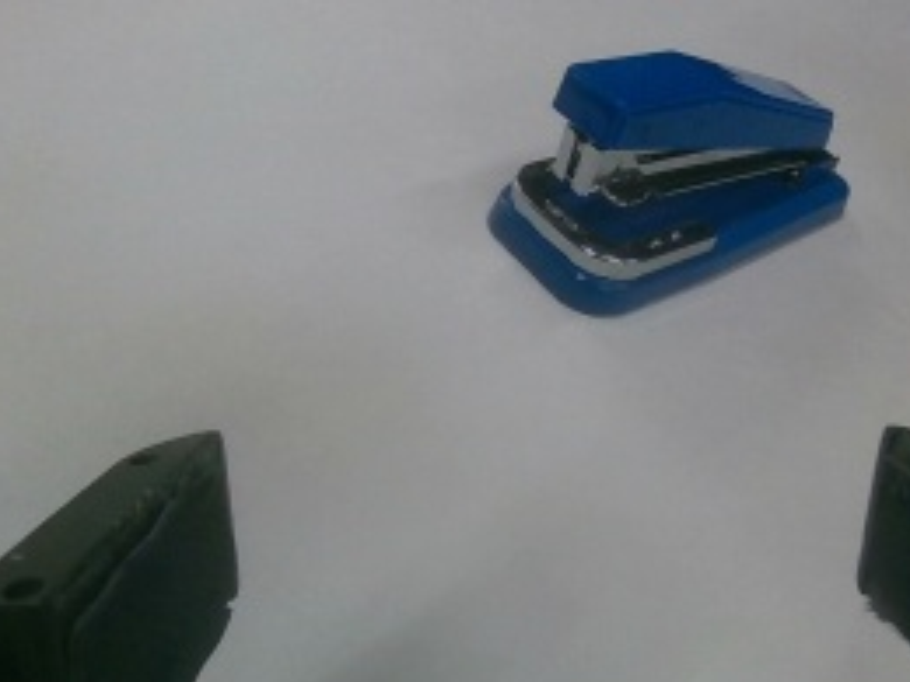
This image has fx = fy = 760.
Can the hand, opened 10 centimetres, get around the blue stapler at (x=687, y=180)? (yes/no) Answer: Yes
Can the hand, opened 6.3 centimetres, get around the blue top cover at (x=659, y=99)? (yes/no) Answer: Yes
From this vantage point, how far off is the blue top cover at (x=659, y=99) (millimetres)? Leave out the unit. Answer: 195
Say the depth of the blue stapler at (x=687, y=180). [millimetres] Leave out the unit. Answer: 230
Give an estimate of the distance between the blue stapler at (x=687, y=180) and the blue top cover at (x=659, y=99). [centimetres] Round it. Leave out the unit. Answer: 4
